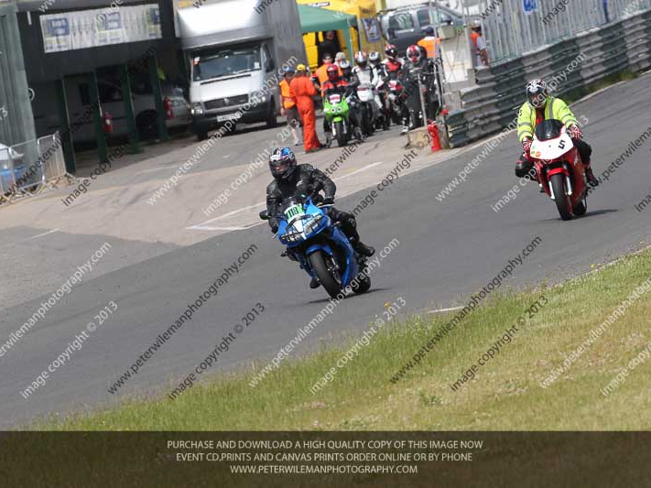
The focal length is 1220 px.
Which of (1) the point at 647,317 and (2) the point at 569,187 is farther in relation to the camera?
(2) the point at 569,187

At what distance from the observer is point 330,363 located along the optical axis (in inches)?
375

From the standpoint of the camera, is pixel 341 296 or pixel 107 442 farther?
pixel 341 296

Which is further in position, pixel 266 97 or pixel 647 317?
pixel 266 97

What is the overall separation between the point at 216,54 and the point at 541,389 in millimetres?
30127

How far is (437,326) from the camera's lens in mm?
10141

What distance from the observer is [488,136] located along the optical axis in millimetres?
25876

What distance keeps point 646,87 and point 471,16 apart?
4635 mm

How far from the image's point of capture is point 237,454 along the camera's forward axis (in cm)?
714

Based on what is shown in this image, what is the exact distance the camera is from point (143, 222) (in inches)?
934

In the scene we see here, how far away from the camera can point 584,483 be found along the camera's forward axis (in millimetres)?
5489

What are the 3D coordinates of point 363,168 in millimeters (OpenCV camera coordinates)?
(778, -1574, 25219)

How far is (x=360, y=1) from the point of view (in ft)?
147

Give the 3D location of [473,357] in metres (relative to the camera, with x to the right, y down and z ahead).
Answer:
(1.08, 0.83, 8.88)

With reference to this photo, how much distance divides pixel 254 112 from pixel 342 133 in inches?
316

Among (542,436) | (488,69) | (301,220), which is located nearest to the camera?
(542,436)

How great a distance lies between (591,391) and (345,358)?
2797 mm

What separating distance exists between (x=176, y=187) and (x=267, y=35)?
10424mm

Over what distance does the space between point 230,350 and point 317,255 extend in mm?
1701

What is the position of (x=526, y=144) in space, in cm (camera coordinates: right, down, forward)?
(257, -128, 1556)

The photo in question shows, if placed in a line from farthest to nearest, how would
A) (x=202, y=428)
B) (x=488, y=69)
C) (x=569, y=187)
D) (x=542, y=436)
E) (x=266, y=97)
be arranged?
(x=266, y=97), (x=488, y=69), (x=569, y=187), (x=202, y=428), (x=542, y=436)

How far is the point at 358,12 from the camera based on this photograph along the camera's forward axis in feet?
144

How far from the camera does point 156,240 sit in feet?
71.7
